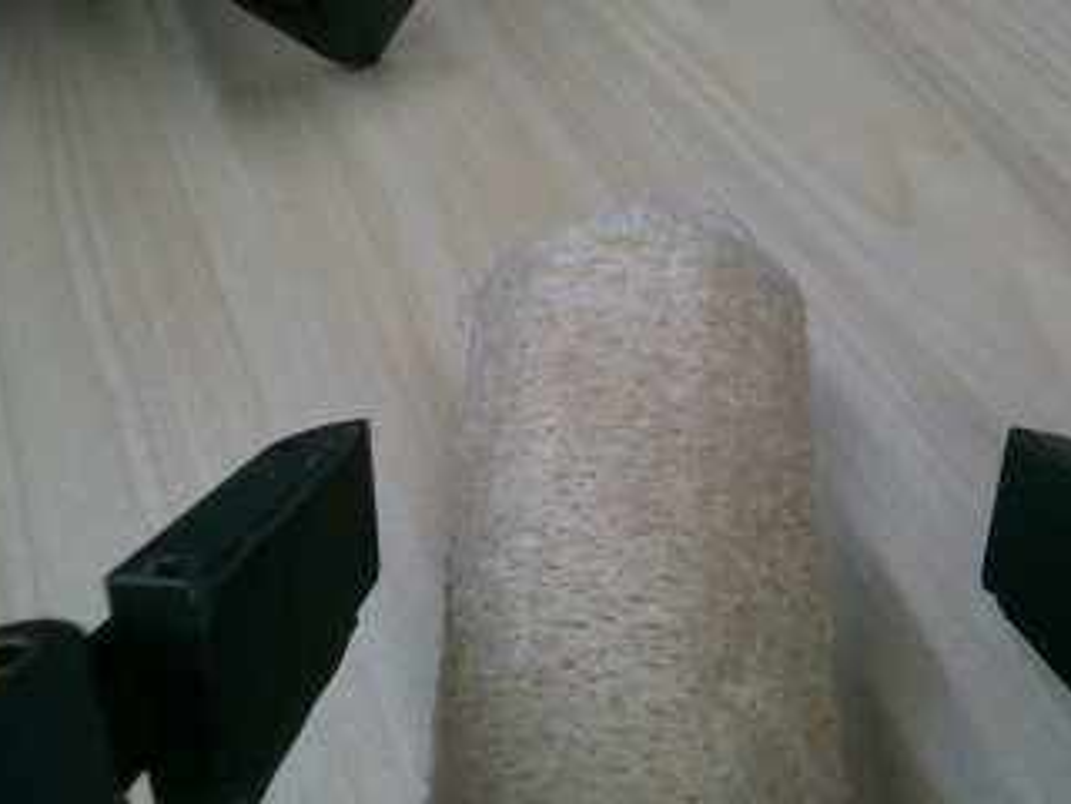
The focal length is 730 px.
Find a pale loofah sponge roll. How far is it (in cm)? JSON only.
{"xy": [637, 661], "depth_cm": 7.0}
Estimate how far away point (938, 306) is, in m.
0.141
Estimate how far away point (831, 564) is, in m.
0.121
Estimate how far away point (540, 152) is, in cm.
16.4
